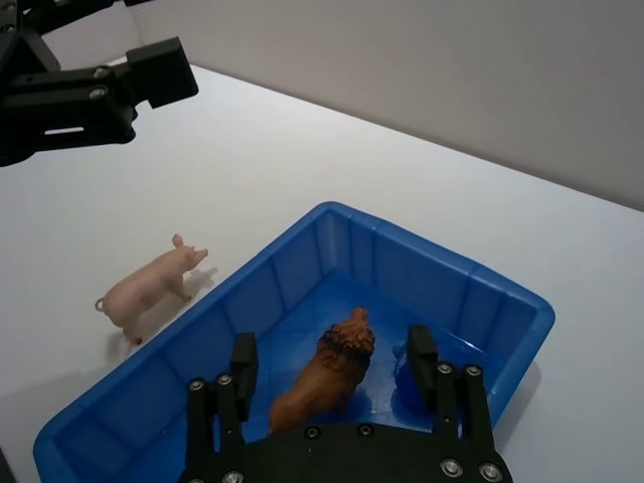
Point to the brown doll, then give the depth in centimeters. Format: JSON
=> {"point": [327, 375], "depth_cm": 23}
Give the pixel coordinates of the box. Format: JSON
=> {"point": [283, 287]}
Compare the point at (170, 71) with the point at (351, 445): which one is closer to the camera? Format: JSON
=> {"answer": "point at (351, 445)"}
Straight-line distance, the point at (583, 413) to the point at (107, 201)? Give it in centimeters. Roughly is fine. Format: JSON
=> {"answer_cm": 50}
